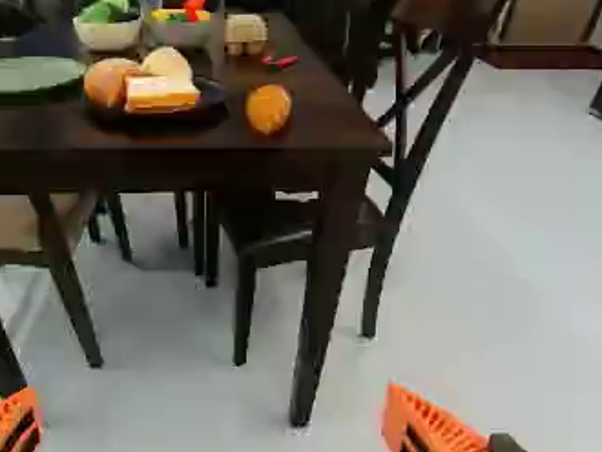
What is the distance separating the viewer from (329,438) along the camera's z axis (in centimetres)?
102.4

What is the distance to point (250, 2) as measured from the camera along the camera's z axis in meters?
3.94

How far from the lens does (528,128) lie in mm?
3269

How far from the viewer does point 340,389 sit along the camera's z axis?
1.17 metres

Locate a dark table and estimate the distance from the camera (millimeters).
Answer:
[30, 133], 625 millimeters

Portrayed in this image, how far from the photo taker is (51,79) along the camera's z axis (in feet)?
2.71

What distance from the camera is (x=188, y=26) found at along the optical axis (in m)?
1.09

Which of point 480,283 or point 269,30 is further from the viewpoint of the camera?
point 480,283

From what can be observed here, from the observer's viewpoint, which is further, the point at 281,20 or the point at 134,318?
the point at 281,20

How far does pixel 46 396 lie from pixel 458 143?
264.3 centimetres

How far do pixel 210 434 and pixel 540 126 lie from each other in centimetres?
311.2

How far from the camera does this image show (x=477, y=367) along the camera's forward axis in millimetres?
1319

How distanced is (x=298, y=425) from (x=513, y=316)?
2.862 feet

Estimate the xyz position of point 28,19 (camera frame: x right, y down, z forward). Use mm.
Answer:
(-1828, -1398, 2914)

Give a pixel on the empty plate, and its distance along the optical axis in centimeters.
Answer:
(19, 73), 84.0 centimeters

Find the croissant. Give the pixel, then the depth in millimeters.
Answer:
(269, 108), 697 millimeters

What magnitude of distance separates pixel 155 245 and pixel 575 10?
5640 mm

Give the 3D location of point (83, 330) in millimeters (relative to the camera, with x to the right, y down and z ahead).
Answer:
(-553, 261, 1013)

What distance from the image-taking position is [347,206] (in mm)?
761

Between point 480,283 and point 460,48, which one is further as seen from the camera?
point 480,283
